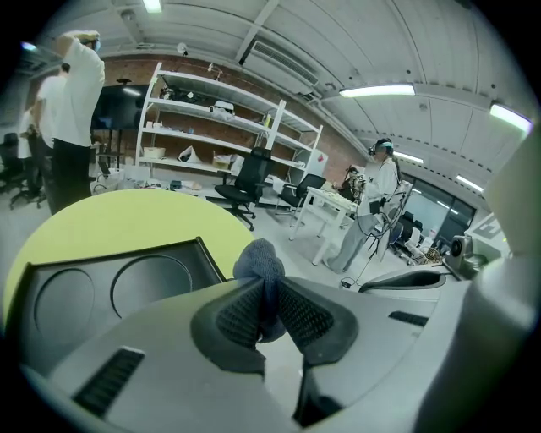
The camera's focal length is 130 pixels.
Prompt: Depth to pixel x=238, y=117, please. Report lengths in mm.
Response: Close to 1701mm.

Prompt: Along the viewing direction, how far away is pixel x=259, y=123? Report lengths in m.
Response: Close to 2.051m.

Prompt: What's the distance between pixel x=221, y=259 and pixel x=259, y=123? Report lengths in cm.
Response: Around 252.5cm.

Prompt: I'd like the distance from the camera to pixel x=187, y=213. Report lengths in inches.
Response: It's about 13.8in away.

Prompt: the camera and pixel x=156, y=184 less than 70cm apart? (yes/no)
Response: No

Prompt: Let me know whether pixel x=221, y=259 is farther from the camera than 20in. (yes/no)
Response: No

